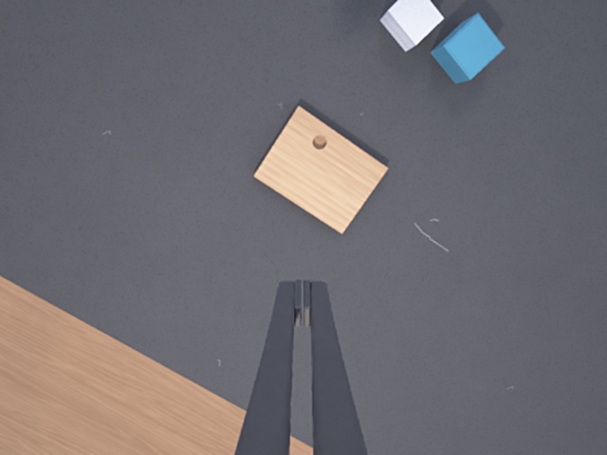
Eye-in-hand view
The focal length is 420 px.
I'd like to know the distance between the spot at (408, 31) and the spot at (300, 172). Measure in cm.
10.8 cm.
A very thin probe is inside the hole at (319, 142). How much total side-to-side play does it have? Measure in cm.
1.0 cm.
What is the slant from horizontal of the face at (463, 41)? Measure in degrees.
0°.
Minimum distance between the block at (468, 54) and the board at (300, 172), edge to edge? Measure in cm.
7.1 cm.
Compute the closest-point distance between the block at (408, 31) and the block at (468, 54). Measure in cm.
1.1 cm.
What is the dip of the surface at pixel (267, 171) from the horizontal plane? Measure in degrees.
0°.
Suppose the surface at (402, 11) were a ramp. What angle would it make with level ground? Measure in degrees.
0°.
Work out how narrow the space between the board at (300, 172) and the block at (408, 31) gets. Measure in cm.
6.8 cm.
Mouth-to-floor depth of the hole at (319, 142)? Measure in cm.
0.5 cm.
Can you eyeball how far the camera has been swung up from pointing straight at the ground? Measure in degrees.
14°.
